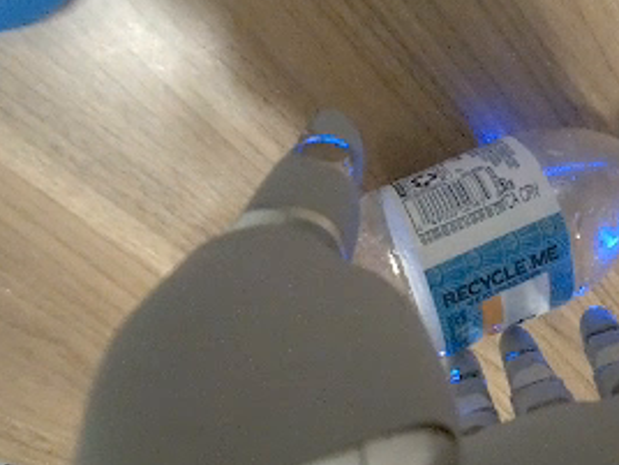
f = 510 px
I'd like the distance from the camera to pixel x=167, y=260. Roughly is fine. 0.22 meters
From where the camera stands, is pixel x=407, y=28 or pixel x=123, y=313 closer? pixel x=407, y=28
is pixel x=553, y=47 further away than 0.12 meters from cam yes
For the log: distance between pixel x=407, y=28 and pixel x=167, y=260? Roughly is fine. 0.12 meters
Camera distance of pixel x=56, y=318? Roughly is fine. 0.22 meters
